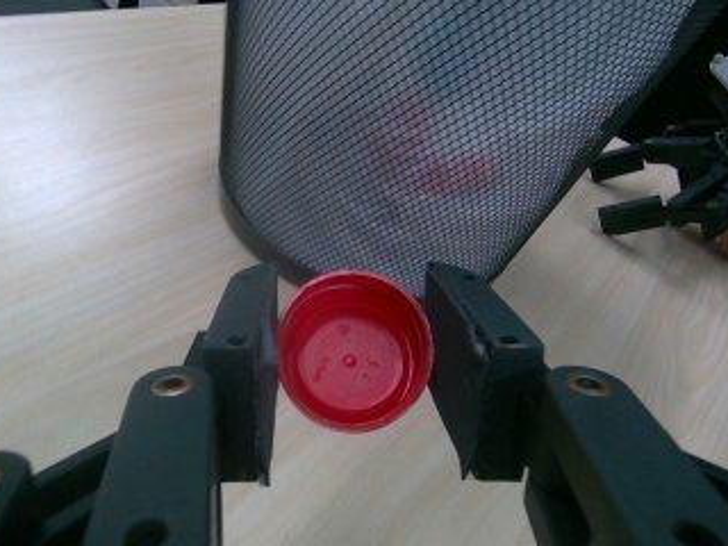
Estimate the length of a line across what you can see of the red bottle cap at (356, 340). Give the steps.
Actual span ≈ 2.9 cm
Opposite edges: (356, 271), (356, 431)
Apparent span = 431 - 271 = 160 px
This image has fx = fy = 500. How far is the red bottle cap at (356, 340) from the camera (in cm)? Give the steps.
Distance from the camera = focal length × actual span / apparent span = 500 × 2.9 / 160 = 9.1 cm
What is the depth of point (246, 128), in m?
0.23
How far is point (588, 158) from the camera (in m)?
0.22
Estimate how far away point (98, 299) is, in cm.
22.3
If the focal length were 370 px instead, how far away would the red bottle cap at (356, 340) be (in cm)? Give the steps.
Distance from the camera = focal length × actual span / apparent span = 370 × 2.9 / 160 = 6.7 cm
